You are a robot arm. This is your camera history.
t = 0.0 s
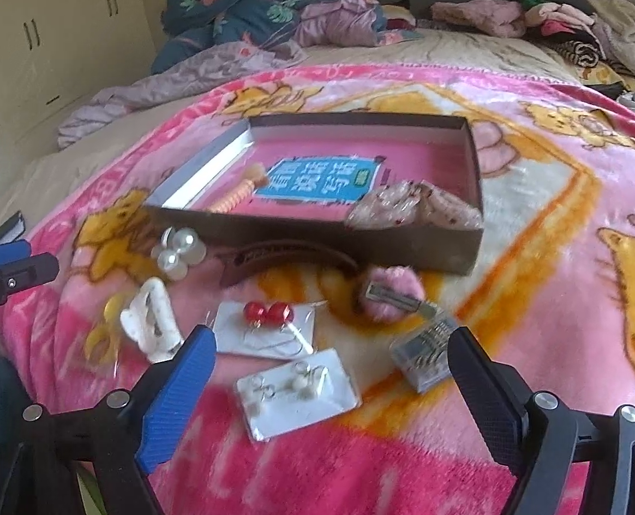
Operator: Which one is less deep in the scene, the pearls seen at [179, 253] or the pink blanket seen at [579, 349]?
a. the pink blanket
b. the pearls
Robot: a. the pink blanket
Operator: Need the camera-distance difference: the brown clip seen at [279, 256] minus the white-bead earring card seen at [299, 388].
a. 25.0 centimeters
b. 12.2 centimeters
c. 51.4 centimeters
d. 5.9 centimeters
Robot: d. 5.9 centimeters
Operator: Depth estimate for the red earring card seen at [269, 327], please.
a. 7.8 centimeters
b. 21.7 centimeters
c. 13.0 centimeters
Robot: b. 21.7 centimeters
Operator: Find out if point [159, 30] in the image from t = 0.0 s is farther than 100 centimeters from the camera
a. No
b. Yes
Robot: b. Yes
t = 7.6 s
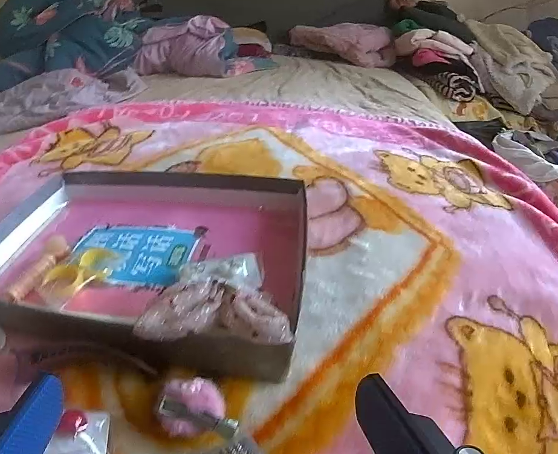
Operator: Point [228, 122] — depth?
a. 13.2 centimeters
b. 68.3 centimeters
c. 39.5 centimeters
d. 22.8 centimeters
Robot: b. 68.3 centimeters
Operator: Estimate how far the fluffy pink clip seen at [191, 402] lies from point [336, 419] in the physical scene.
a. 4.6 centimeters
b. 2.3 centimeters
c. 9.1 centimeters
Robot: c. 9.1 centimeters
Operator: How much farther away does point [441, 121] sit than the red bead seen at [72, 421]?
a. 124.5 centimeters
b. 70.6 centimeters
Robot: b. 70.6 centimeters
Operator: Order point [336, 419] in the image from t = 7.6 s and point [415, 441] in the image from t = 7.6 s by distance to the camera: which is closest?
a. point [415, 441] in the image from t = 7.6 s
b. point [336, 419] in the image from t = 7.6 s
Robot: a. point [415, 441] in the image from t = 7.6 s
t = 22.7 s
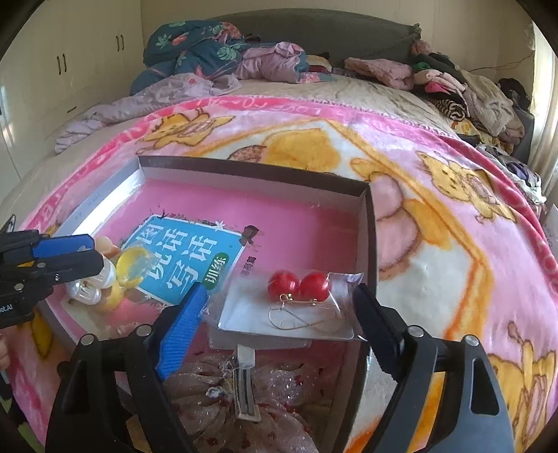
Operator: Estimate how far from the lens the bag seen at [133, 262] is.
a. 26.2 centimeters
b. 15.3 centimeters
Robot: b. 15.3 centimeters
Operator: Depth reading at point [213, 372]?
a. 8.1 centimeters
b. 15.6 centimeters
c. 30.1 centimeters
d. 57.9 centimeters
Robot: a. 8.1 centimeters
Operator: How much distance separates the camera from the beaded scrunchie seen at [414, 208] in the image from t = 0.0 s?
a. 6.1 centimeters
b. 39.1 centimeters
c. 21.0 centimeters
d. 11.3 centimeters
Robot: c. 21.0 centimeters
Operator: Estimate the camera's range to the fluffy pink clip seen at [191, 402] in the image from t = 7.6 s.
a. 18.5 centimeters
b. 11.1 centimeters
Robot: a. 18.5 centimeters
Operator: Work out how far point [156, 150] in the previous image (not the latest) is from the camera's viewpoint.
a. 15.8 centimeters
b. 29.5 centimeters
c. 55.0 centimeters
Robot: c. 55.0 centimeters
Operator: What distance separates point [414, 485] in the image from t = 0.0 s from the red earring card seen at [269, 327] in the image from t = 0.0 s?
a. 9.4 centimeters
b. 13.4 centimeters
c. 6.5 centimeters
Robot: b. 13.4 centimeters
